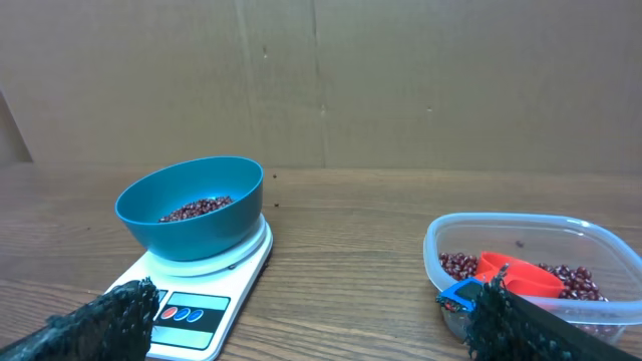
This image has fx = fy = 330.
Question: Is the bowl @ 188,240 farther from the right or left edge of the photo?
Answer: right

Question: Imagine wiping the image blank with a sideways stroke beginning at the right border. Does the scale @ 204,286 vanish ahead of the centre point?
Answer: no

